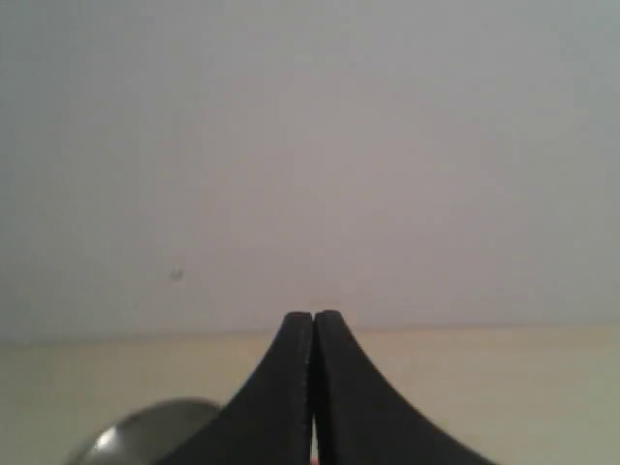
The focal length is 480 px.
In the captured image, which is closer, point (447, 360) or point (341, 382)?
point (341, 382)

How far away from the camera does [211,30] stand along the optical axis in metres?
0.510

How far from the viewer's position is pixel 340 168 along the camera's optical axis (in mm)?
559

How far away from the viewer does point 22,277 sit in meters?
0.699

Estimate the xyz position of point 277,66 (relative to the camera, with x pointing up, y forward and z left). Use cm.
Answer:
(15.9, 51.6, 3.4)

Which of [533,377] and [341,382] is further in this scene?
[533,377]

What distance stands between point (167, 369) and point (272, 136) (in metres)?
0.349

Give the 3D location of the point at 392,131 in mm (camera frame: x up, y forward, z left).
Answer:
(92, 532, -94)

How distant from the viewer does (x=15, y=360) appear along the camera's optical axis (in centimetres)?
75.6

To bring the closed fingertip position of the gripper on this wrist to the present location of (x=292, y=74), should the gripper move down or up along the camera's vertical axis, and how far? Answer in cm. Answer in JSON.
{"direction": "up", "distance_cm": 18.5}

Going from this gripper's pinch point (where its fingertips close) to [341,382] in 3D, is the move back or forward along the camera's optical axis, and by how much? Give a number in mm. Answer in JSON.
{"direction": "back", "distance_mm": 36}

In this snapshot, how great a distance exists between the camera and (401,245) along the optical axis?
590 mm

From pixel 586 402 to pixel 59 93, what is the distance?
2.174 feet

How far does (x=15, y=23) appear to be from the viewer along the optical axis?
1.758 ft

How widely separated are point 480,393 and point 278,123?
1.214 feet

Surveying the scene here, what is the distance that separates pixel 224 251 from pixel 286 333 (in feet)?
1.765

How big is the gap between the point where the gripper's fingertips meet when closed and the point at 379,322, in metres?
0.546

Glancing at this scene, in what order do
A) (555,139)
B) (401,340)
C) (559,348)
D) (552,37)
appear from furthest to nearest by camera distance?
(401,340) → (559,348) → (555,139) → (552,37)

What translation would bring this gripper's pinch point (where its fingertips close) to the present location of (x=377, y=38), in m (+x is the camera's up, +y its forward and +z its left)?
(0.212, 0.367, -0.068)

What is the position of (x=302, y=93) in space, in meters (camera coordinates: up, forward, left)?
(0.133, 0.528, 0.007)

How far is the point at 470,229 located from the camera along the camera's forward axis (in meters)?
0.570

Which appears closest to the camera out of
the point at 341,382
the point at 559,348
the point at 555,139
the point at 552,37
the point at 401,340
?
the point at 341,382

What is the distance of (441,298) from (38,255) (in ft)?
1.822

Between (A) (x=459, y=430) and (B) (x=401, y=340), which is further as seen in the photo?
(B) (x=401, y=340)

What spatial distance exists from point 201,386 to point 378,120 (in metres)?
0.390

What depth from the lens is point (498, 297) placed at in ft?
1.977

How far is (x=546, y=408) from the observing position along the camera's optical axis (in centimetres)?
48.2
